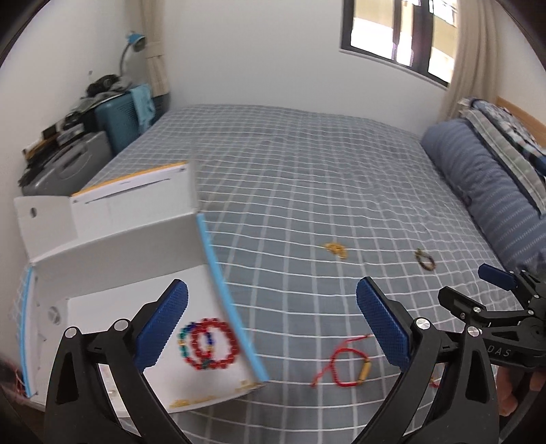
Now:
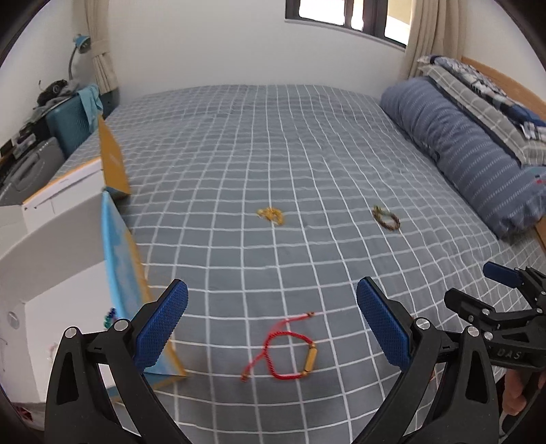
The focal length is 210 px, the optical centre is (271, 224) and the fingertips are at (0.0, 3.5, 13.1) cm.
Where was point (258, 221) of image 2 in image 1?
[325, 253]
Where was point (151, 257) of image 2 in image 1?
[229, 276]
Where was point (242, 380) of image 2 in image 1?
[311, 387]
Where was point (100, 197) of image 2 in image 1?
[194, 218]
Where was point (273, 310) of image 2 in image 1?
[339, 331]
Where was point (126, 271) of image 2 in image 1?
[218, 290]
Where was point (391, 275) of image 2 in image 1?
[426, 308]
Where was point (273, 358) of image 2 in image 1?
[337, 369]
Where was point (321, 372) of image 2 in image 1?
[371, 381]
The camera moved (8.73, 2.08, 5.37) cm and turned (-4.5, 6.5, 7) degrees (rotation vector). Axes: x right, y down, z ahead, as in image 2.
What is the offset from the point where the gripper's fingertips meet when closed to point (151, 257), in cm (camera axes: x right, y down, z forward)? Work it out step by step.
Match in image 1: (229, 276)
Lens distortion: too large to triangulate
Depth ≈ 28.7 cm
Right of the camera ≈ -18.8 cm
Down from the camera ≈ 5.2 cm
From the fingertips = (right, down, depth) − fingertips = (-18.8, 5.2, 28.7) − (0.0, 3.5, 13.1) = (-18.8, 1.7, 15.6) cm
Between the fingers? no
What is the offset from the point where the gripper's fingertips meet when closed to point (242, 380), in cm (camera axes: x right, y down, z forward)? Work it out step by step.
Match in image 1: (311, 387)
Lens distortion: too large to triangulate
Depth ≈ 18.7 cm
Right of the camera ≈ -3.3 cm
Down from the camera ≈ 17.5 cm
From the fingertips = (right, down, depth) − fingertips = (-3.3, 17.5, 18.7) − (0.0, 3.5, 13.1) = (-3.3, 14.0, 5.6) cm
Between the fingers? no
